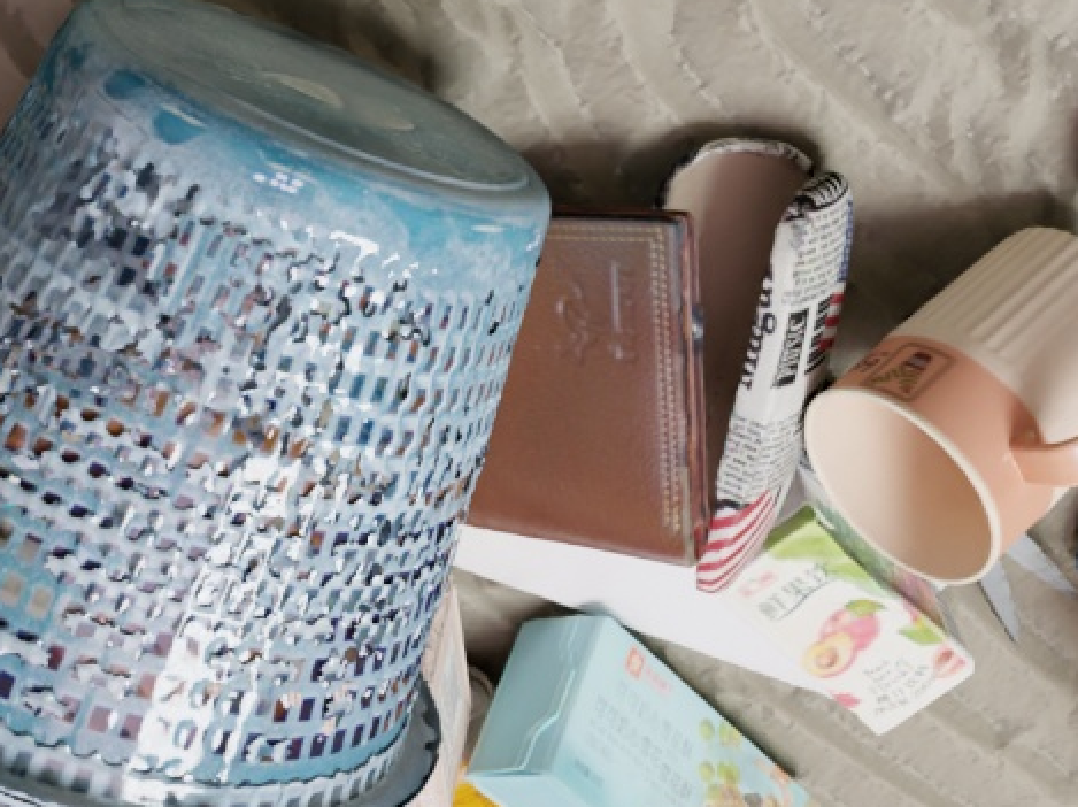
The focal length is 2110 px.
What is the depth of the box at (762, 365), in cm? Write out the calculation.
Opposite edges: (710, 140), (745, 569)
Actual span ≈ 15.0 cm
Span in the image = √((745 - 710)² + (569 - 140)²) = 430 px
Distance = focal length × actual span / span in the image = 2110 × 15.0 / 430 = 73.6 cm
